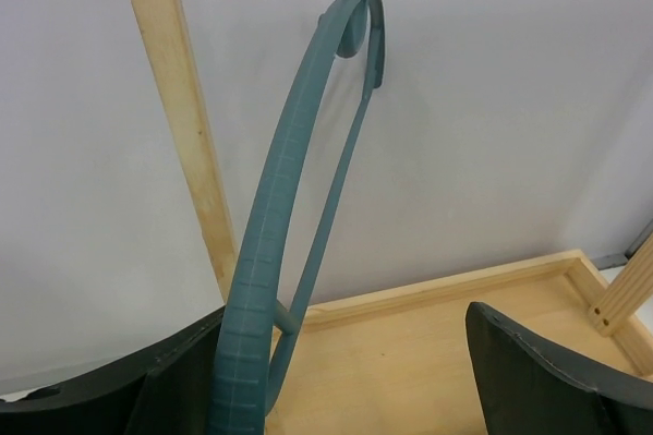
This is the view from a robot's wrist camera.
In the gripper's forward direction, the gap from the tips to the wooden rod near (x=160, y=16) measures 4.2 inches.
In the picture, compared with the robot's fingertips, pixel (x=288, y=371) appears lower.
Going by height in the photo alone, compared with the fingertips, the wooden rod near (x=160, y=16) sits higher.
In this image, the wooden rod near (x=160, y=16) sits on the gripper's left.
